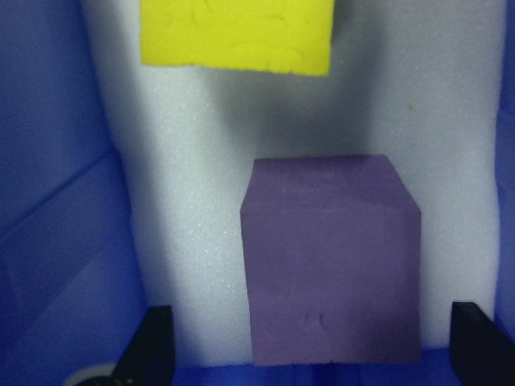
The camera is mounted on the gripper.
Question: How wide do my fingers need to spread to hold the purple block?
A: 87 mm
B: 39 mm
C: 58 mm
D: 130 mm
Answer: C

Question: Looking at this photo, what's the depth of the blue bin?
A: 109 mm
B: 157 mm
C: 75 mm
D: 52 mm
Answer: B

